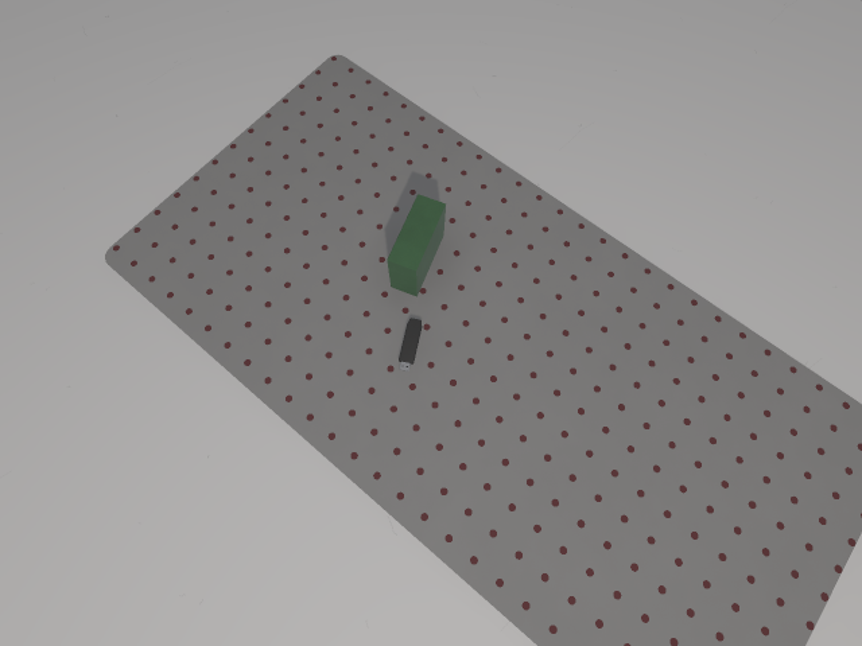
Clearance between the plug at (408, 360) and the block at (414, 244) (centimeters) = 2.2 centimetres
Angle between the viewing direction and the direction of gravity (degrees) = 19°
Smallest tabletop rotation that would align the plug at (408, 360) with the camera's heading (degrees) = 9°
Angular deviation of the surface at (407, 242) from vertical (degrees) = 90°
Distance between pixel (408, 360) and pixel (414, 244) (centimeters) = 9.5 centimetres
